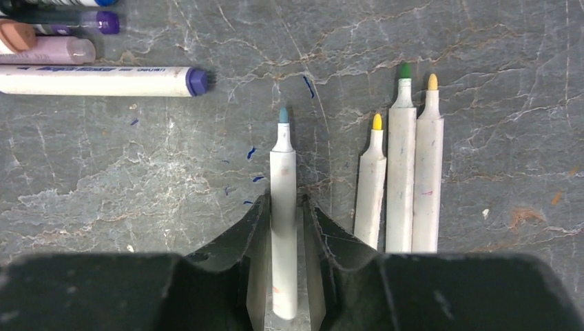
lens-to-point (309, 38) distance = 13.8 cm
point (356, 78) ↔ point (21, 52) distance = 14.6 cm
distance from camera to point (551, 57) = 14.2 cm
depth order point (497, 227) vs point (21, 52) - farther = Point (497, 227)
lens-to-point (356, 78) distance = 14.2 cm
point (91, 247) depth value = 15.6 cm
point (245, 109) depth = 14.4 cm
